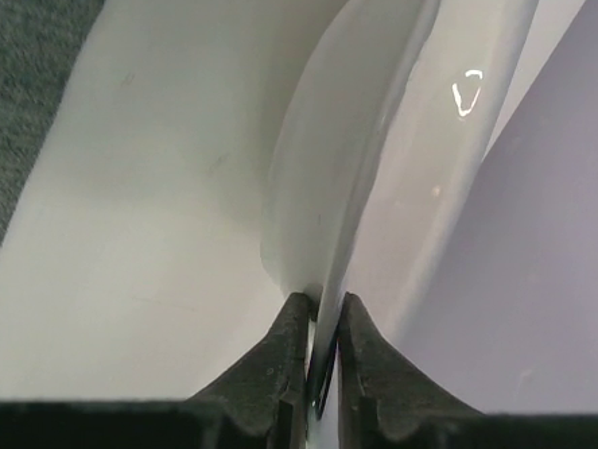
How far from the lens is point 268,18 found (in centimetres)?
15.9

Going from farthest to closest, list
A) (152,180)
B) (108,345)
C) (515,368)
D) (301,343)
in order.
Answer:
(515,368) > (108,345) > (152,180) > (301,343)

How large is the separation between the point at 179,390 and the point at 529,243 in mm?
286

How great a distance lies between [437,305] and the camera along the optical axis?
0.425 meters

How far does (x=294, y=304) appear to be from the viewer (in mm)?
130

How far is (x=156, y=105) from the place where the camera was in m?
0.147

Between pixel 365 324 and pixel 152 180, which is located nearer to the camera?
pixel 365 324

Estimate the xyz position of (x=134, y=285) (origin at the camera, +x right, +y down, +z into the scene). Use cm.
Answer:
(-5.5, 2.0, 17.9)

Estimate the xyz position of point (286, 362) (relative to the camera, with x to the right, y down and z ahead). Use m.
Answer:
(-0.002, 0.024, 0.093)

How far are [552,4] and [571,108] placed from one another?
10.2 cm

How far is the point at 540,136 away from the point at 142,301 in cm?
33.4

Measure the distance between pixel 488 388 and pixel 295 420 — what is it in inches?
14.22

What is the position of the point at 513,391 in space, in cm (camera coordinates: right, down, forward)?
(16.4, 12.8, 38.8)

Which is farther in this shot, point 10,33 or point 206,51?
point 206,51

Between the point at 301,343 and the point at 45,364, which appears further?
the point at 45,364

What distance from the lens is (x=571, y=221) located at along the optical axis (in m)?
0.380

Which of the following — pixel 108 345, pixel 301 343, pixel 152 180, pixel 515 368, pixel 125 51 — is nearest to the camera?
pixel 301 343

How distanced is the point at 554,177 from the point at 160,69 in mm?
337

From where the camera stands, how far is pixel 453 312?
1.370 feet

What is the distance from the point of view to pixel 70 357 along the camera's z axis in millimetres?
175

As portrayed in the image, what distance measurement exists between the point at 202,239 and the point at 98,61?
0.254 feet

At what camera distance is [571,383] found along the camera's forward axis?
1.209 ft

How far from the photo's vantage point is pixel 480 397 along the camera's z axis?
0.400 metres
